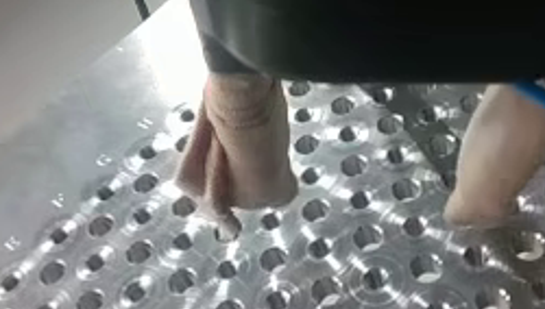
the depth at pixel [413, 109]? Answer: 21.8 centimeters
the depth at pixel [73, 175]? Answer: 24.3 centimeters
the depth at pixel [66, 131]? Answer: 26.0 centimeters
the depth at pixel [384, 140]? Answer: 21.2 centimeters
